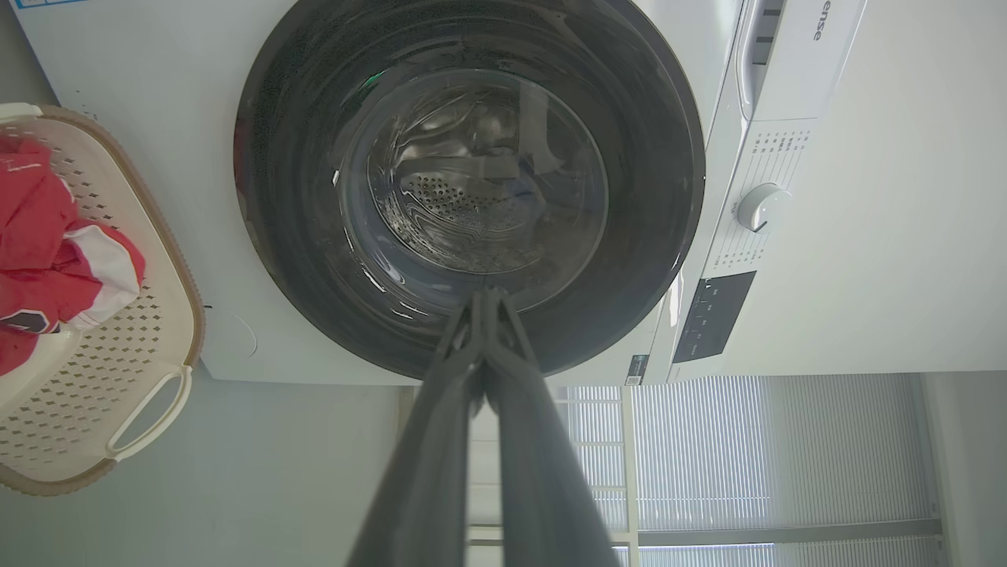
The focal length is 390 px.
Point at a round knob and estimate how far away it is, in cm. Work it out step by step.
Pixel: (764, 205)
Opposite edges: (752, 230), (774, 185)
Size in the image = √((774 − 752)² + (230 − 185)²) = 50 px
Physical size ≈ 5.5 cm
Distance from the camera = focal length × physical size / size in the image = 390 × 5.5 / 50 = 42.9 cm
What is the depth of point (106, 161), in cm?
35.1
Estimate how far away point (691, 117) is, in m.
0.362
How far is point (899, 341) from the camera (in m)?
0.603
